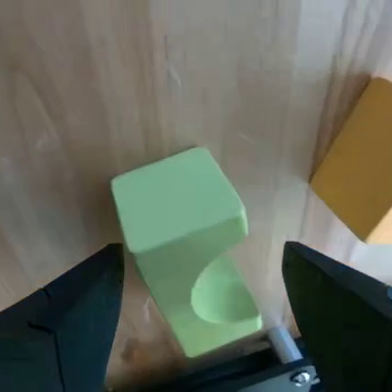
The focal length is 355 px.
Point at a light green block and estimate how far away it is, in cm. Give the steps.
Location: (181, 222)
Endpoints: (140, 273), (247, 229)
Span in pixels = sqrt((247 - 140)**2 + (273 - 229)**2) = 116 px
Actual span ~ 2.7 cm
Depth = focal length * actual span / span in pixels = 355 * 2.7 / 116 = 8.3 cm
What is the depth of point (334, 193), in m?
0.11
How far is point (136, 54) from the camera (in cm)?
7.9
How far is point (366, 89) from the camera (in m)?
0.10
